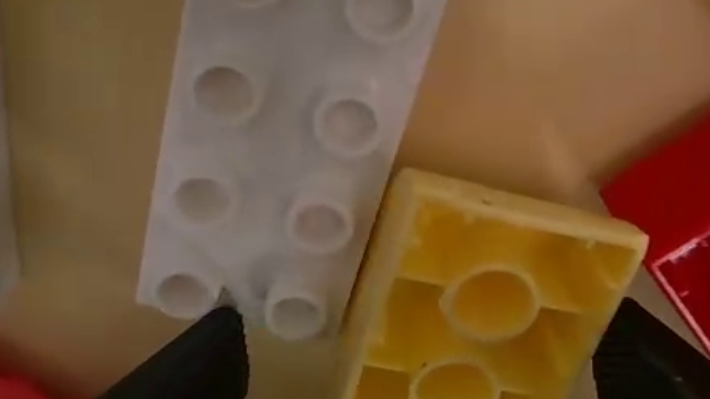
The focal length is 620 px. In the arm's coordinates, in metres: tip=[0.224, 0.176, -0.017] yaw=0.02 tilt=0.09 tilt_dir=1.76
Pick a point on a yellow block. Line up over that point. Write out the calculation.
Yellow block: pixel (457, 390)
Where the gripper would land: (423, 336)
Error right in the image ≈ 0.005 m
Error up in the image ≈ 0.000 m
Image right, in the arm's axes = (cos(yaw), sin(yaw)) = (cos(0.02), sin(0.02)) = (1.000, 0.020)
Image up, in the arm's axes = (-sin(yaw), cos(yaw)) = (-0.020, 1.000)
Move = error right · image right + error up · image up = 0.005 · (1.000, 0.020) + 0.000 · (-0.020, 1.000) = (0.005, 0.000) m
New position = tip + move = (0.224, 0.176) + (0.005, 0.000) = (0.229, 0.176) m
Length of the move = √(0.005² + 0.000²) = 0.005 m
Lined up to begin with (within 0.02 m)? 0.005 < 0.02, so yes
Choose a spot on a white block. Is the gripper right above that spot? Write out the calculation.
White block: pixel (281, 101)
Where the gripper would land: (423, 336)
Error right in the image ≈ -0.018 m
Error up in the image ≈ 0.039 m
Image right, in the arm's axes = (cos(yaw), sin(yaw)) = (cos(0.02), sin(0.02)) = (1.000, 0.020)
Image up, in the arm's axes = (-sin(yaw), cos(yaw)) = (-0.020, 1.000)
Move = error right · image right + error up · image up = -0.018 · (1.000, 0.020) + 0.039 · (-0.020, 1.000) = (-0.019, 0.039) m
New position = tip + move = (0.224, 0.176) + (-0.019, 0.039) = (0.205, 0.215) m
Length of the move = √((-0.019)² + 0.039²) = 0.043 m
Lined up (within 0.02 m)? 0.043 ≥ 0.02, so no
